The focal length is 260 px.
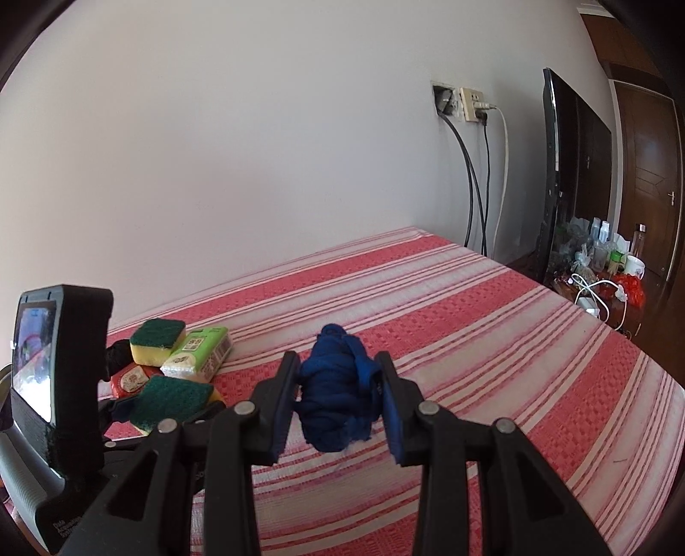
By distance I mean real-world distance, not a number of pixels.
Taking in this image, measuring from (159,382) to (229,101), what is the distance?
0.37 m

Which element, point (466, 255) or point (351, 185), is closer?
point (466, 255)

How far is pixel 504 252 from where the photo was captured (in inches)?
27.58

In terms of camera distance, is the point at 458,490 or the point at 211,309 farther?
the point at 211,309

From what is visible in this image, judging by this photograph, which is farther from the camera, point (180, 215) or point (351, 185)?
point (351, 185)

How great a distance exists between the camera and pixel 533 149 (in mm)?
582

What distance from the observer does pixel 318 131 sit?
0.36 metres

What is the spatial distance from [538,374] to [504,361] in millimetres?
35

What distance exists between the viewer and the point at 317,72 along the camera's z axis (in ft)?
1.02

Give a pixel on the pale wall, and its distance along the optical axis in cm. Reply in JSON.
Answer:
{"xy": [257, 150], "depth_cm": 34.1}

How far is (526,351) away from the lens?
7.39 inches

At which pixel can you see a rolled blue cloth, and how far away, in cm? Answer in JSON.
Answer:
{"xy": [338, 394], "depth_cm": 9.5}

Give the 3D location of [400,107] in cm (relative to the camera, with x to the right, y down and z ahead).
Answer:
(12.2, -34.6, 39.0)

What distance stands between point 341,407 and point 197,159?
1.248ft

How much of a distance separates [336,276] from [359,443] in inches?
9.64

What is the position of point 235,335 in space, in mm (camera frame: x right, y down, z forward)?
(-113, 49, 279)

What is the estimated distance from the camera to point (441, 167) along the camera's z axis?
1.571ft

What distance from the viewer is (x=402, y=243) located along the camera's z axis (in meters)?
0.43

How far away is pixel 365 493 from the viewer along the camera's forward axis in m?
0.12
